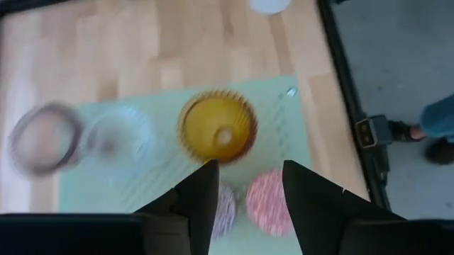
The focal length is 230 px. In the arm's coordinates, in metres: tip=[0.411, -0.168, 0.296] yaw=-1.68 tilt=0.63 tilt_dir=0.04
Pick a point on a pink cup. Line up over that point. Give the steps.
Pink cup: pixel (273, 202)
Going straight down, the gripper lands at: (253, 183)
Gap right in the image ≈ 0.019 m
Gap up in the image ≈ -0.019 m
Image right, in the arm's axes = (cos(yaw), sin(yaw)) = (cos(-1.68), sin(-1.68)) = (-0.109, -0.994)
Image up, in the arm's axes = (-sin(yaw), cos(yaw)) = (0.994, -0.109)
Move = gap right · image right + gap up · image up = 0.019 · (-0.109, -0.994) + (-0.019) · (0.994, -0.109) = (-0.021, -0.017) m
New position = tip + move = (0.411, -0.168) + (-0.021, -0.017) = (0.390, -0.185) m
Distance to move = √((-0.021)² + (-0.017)²) = 0.027 m
Lined up before the move (within 0.02 m)? 0.027 ≥ 0.02, so no
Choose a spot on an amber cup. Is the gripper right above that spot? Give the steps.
Amber cup: pixel (217, 127)
Going straight down, the gripper lands at: (253, 183)
Gap right in the image ≈ -0.029 m
Gap up in the image ≈ 0.043 m
Image right, in the arm's axes = (cos(yaw), sin(yaw)) = (cos(-1.68), sin(-1.68)) = (-0.109, -0.994)
Image up, in the arm's axes = (-sin(yaw), cos(yaw)) = (0.994, -0.109)
Move = gap right · image right + gap up · image up = -0.029 · (-0.109, -0.994) + 0.043 · (0.994, -0.109) = (0.046, 0.024) m
New position = tip + move = (0.411, -0.168) + (0.046, 0.024) = (0.457, -0.144) m
Distance to move = √(0.046² + 0.024²) = 0.052 m
Lined up (within 0.02 m)? 0.052 ≥ 0.02, so no
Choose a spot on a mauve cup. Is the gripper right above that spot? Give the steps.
Mauve cup: pixel (225, 208)
Going straight down, the gripper lands at: (253, 183)
Gap right in the image ≈ -0.028 m
Gap up in the image ≈ -0.024 m
Image right, in the arm's axes = (cos(yaw), sin(yaw)) = (cos(-1.68), sin(-1.68)) = (-0.109, -0.994)
Image up, in the arm's axes = (-sin(yaw), cos(yaw)) = (0.994, -0.109)
Move = gap right · image right + gap up · image up = -0.028 · (-0.109, -0.994) + (-0.024) · (0.994, -0.109) = (-0.021, 0.030) m
New position = tip + move = (0.411, -0.168) + (-0.021, 0.030) = (0.390, -0.138) m
Distance to move = √((-0.021)² + 0.030²) = 0.037 m
Lined up (within 0.02 m)? 0.037 ≥ 0.02, so no
